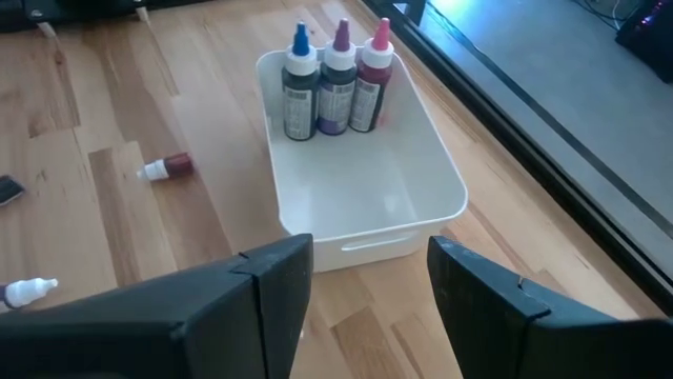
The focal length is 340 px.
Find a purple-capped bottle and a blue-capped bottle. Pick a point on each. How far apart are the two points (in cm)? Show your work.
Purple-capped bottle: at (338, 66), depth ≈ 30.2 cm
Blue-capped bottle: at (300, 70), depth ≈ 29.0 cm
Gap in the image plane ≈ 3.3 cm
Depth gap = 30.2 - 29.0 = 1.2 cm
Total distance = sqrt(gap in the image plane^2 + depth gap^2) = sqrt(3.3^2 + 1.2^2) = 3.5 cm
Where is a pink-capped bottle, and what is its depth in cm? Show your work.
Location: (374, 68)
Edge pixels: (357, 72), (390, 77)
Size in the image = sqrt((390 - 357)^2 + (77 - 72)^2) = 33 px
True size ≈ 3.2 cm
Depth = focal length * true size / size in the image = 340 * 3.2 / 33 = 33.0 cm
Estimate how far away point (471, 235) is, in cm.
32.7
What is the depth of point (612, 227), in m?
0.331
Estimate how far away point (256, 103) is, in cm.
38.8
